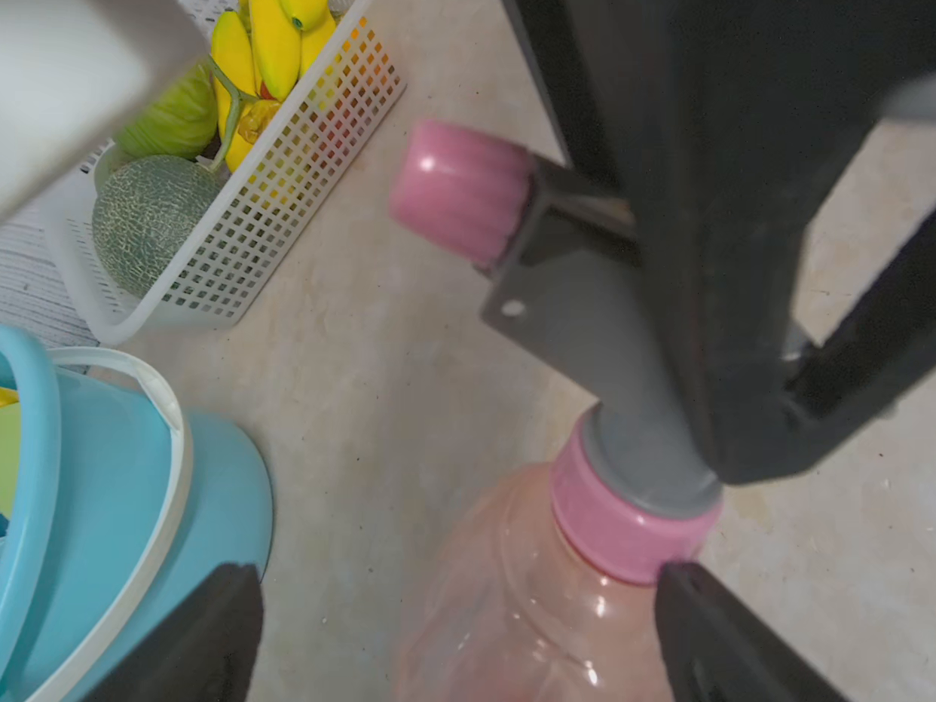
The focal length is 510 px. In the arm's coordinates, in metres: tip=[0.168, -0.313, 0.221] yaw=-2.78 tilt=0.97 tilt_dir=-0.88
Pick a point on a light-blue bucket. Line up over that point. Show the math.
Light-blue bucket: pixel (101, 457)
Spot straight below the gripper: (609, 545)
Error right in the picture ≈ -0.224 m
Error up in the picture ≈ 0.039 m
Picture right, in the arm's axes = (cos(yaw), sin(yaw)) = (cos(-2.78), sin(-2.78)) = (-0.935, -0.354)
Picture up, in the arm's axes = (-sin(yaw), cos(yaw)) = (0.354, -0.935)
Move = error right * picture right + error up * picture up = -0.224 * (-0.935, -0.354) + 0.039 * (0.354, -0.935) = (0.223, 0.043) m
Target = tip + move = (0.168, -0.313) + (0.223, 0.043) = (0.391, -0.270) m
Distance to move = sqrt(0.223^2 + 0.043^2) = 0.227 m
Lined up before moving (within 0.02 m)? 0.227 >= 0.02, so no
